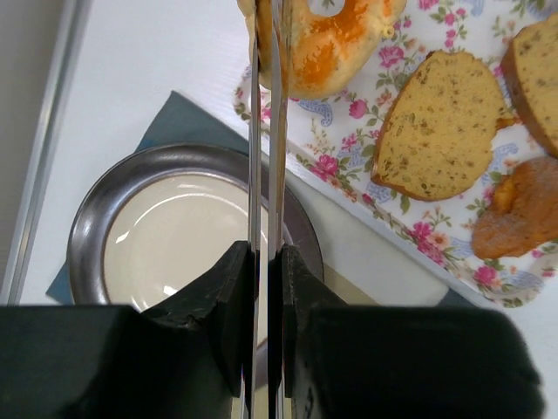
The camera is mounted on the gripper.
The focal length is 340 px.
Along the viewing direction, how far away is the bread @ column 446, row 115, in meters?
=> ~0.254 m
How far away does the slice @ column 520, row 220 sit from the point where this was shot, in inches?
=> ~10.2 in
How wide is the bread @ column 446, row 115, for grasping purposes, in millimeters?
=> ~83 mm
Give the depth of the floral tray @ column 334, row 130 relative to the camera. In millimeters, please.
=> ~288 mm
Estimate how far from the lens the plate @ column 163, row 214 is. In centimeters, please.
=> ~29.8 cm
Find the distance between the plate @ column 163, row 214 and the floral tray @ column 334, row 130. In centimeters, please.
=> ~16.3 cm
